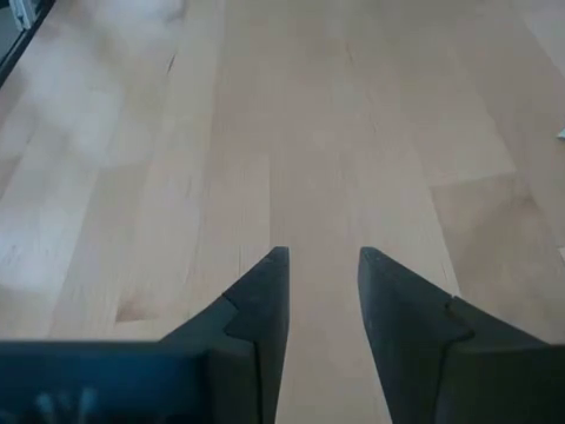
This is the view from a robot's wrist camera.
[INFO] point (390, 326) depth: 8.2 cm
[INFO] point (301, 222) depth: 22.2 cm
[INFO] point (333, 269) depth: 19.9 cm
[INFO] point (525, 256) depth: 17.7 cm
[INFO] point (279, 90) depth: 30.0 cm
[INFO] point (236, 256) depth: 22.1 cm
